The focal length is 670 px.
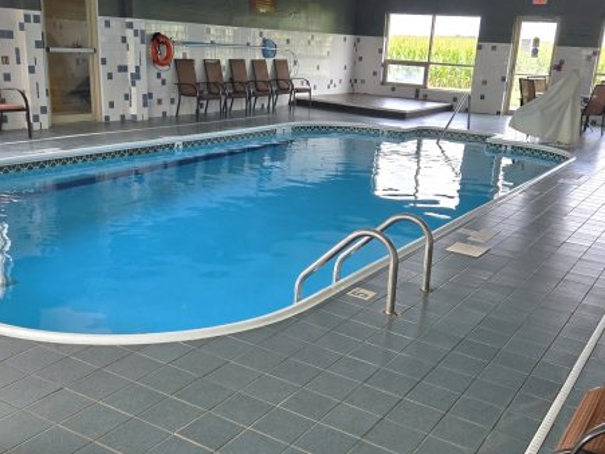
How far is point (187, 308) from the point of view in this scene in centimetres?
457

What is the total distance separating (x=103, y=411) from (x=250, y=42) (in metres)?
11.0

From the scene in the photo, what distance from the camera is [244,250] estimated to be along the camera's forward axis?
5.71 meters

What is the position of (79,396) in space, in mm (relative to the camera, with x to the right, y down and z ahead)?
(-877, 672, 2650)

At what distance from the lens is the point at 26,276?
4.92m

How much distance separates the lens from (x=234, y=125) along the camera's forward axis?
10398mm

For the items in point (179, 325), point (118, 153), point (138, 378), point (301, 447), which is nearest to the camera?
point (301, 447)

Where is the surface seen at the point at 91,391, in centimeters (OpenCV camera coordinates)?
(-84, 66, 269)

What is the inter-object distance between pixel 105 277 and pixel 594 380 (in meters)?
3.48

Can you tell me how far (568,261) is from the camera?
459cm

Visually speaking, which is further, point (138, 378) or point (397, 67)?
point (397, 67)

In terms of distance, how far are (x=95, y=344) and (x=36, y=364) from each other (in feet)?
0.95

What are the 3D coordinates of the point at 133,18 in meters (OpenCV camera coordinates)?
(-2.48, -3.06, 10.24)

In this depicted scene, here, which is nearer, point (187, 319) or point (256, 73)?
point (187, 319)

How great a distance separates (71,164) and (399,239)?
13.2 feet

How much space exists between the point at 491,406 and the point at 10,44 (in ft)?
26.4

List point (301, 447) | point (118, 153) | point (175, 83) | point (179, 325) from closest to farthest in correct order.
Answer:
point (301, 447) < point (179, 325) < point (118, 153) < point (175, 83)

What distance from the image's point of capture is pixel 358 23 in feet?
52.5

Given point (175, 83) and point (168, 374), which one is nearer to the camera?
point (168, 374)

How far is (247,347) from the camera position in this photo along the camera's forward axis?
3.12 m

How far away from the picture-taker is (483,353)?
314cm

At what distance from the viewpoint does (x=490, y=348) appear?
10.5ft

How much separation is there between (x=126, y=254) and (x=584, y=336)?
11.7 ft
